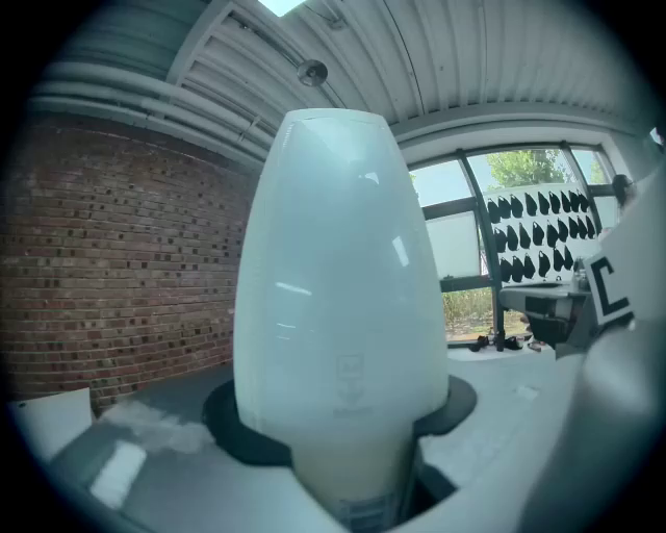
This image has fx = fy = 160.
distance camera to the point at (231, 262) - 1.13 m
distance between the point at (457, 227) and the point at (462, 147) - 0.98 m
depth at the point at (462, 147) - 1.21 m
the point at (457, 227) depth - 1.37 m
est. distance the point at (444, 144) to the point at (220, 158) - 2.27 m
